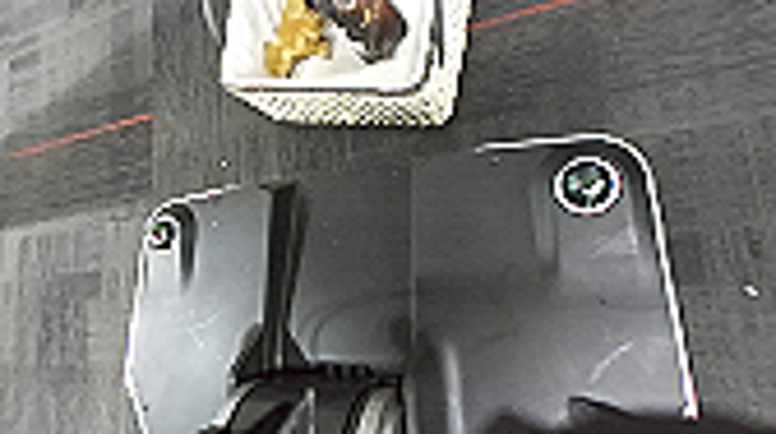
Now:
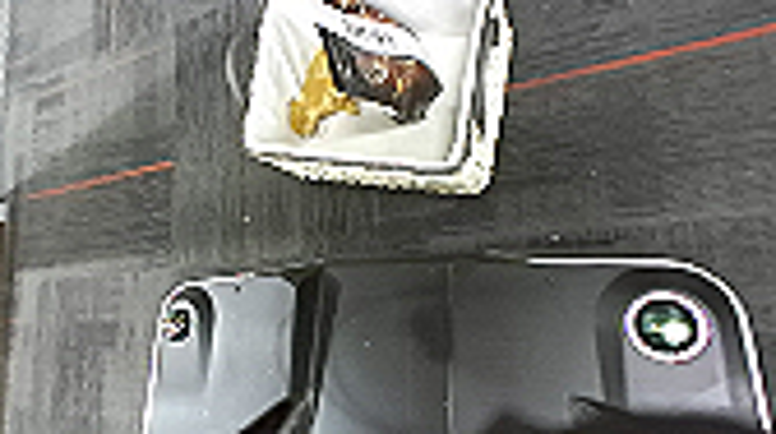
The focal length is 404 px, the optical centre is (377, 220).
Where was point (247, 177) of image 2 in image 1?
[224, 124]
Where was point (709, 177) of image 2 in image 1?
[644, 99]
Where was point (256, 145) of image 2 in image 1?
[233, 80]
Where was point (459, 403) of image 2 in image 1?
[420, 272]
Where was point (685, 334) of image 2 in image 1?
[601, 188]
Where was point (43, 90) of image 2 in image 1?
[20, 48]
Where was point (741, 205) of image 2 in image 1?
[671, 121]
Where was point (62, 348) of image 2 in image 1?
[44, 302]
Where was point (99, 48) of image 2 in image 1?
[73, 6]
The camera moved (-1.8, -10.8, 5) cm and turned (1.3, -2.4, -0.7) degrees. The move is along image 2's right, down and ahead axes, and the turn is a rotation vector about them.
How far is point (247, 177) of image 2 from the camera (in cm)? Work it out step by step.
Same point in image 1: (224, 124)
Lens distortion: small
With the camera's turn undone = (224, 124) rotated by (-1.3, 2.4, 0.7) degrees = (245, 133)
Disparity in y = 133 − 177 = -44 px
Pixels from centre = 133 − 220 = -87 px
Depth = (focal length × move down − pixels from centre × move ahead) / disparity = (404 × (-10.8) − (-87) × 5) / (-44) = (-4363.2 − (-435)) / (-44) = -3928.2 / (-44) = 89.3 cm
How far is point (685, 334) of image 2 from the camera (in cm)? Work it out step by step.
Same point in image 1: (601, 188)
Lens distortion: small
With the camera's turn undone = (601, 188) rotated by (-1.3, 2.4, 0.7) degrees = (624, 199)
Disparity in y = 199 − 334 = -135 px
Pixels from centre = 199 − 220 = -21 px
Depth = (focal length × move down − pixels from centre × move ahead) / disparity = (404 × (-10.8) − (-21) × 5) / (-135) = (-4363.2 − (-105)) / (-135) = -4258.2 / (-135) = 31.5 cm
